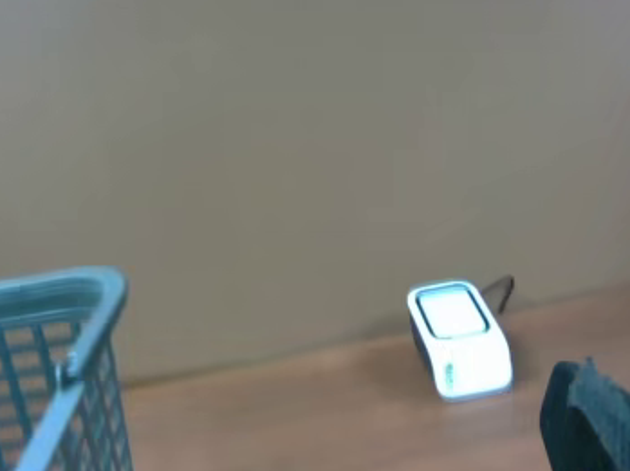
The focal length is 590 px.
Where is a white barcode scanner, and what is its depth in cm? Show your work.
Location: (461, 341)
Edge pixels: (444, 282), (476, 395)
Apparent size = √((476 - 444)² + (395 - 282)²) = 117 px
Physical size ≈ 13.9 cm
Depth = focal length × physical size / apparent size = 590 × 13.9 / 117 = 70.1 cm
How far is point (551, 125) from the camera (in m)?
0.77
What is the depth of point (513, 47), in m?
0.74
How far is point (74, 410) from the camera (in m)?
0.32
